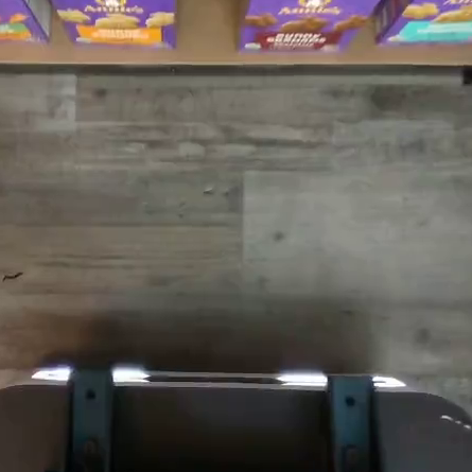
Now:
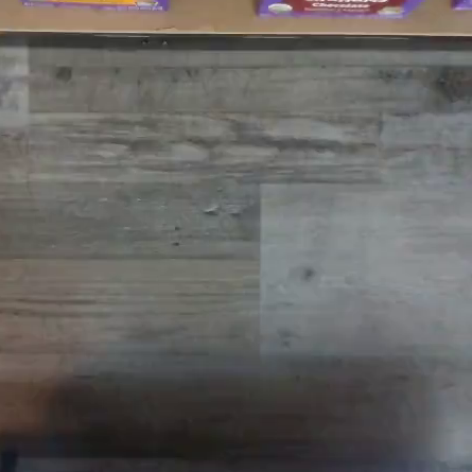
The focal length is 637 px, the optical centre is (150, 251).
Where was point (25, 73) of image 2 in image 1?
[73, 93]
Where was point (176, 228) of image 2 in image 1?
[182, 204]
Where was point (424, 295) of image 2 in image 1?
[364, 252]
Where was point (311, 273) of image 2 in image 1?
[280, 236]
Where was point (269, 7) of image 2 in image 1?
[245, 46]
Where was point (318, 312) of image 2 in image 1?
[286, 265]
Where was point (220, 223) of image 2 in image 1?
[213, 200]
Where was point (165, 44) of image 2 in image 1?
[174, 71]
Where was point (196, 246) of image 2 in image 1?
[196, 217]
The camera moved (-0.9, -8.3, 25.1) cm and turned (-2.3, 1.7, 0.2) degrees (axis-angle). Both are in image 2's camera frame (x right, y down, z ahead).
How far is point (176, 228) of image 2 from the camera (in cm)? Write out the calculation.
Match in image 1: (182, 204)
Lens distortion: small
With the camera's turn undone = (182, 204) rotated by (2.3, -1.7, -0.2) degrees = (163, 178)
Disparity in y = 178 - 228 = -50 px
Pixels from centre = 178 - 251 = -73 px
Depth = (focal length * move down - pixels from centre * move ahead) / disparity = (637 * (-8.3) - (-73) * 25.1) / (-50) = (-5287.1 - (-1832.3)) / (-50) = -3454.8 / (-50) = 69.1 cm
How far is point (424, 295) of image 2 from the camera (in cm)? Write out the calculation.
Match in image 1: (364, 252)
Lens distortion: small
With the camera's turn undone = (364, 252) rotated by (2.3, -1.7, -0.2) degrees = (343, 226)
Disparity in x = 343 - 424 = -81 px
Pixels from centre = 343 - 150 = 193 px
Depth = (focal length * move right - pixels from centre * move ahead) / disparity = (637 * (-0.9) - 193 * 25.1) / (-81) = (-573.3 - 4844.3) / (-81) = -5417.6 / (-81) = 66.9 cm
